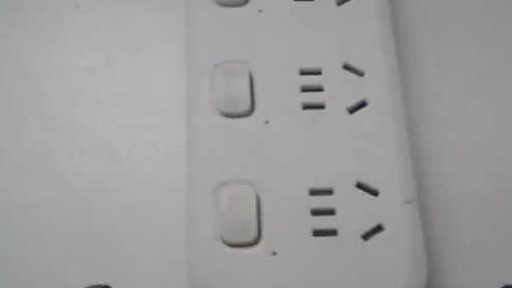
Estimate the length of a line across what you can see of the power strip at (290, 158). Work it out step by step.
Real size ~ 7.0 cm
Opposite edges: (187, 159), (410, 158)
Size in pixels = sqrt((410 - 187)**2 + (159 - 158)**2) = 223 px
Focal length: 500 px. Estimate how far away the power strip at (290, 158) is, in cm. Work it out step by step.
Distance = focal length * real size / size in pixels = 500 * 7.0 / 223 = 15.7 cm
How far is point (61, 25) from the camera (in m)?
0.198
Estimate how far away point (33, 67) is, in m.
0.193
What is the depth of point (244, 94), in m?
0.160
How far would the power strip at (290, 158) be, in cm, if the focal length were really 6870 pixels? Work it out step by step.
Distance = focal length * real size / size in pixels = 6870 * 7.0 / 223 = 215.7 cm
